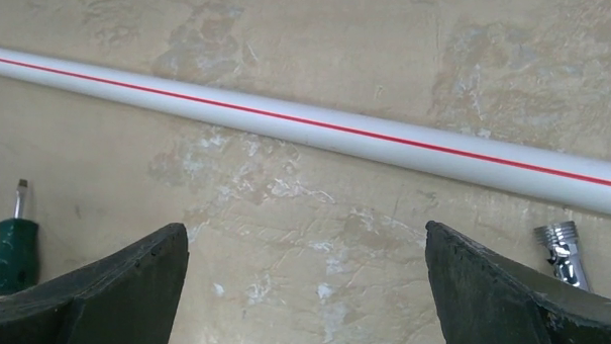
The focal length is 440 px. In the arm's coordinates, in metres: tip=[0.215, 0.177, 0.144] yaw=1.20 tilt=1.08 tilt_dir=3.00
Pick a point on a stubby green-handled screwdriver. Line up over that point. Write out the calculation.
Stubby green-handled screwdriver: at (11, 271)
Spot straight below the gripper: (391, 243)
Gap right in the image ~ -0.294 m
Gap up in the image ~ -0.020 m
Image right, in the arm's axes = (cos(yaw), sin(yaw)) = (cos(1.20), sin(1.20)) = (0.362, 0.932)
Image up, in the arm's axes = (-sin(yaw), cos(yaw)) = (-0.932, 0.362)
Move = gap right * image right + gap up * image up = -0.294 * (0.362, 0.932) + (-0.020) * (-0.932, 0.362) = (-0.088, -0.281) m
Target = tip + move = (0.215, 0.177) + (-0.088, -0.281) = (0.127, -0.104) m
Distance to move = sqrt((-0.088)**2 + (-0.281)**2) = 0.294 m
Already lined up (within 0.02 m)? 0.294 >= 0.02, so no
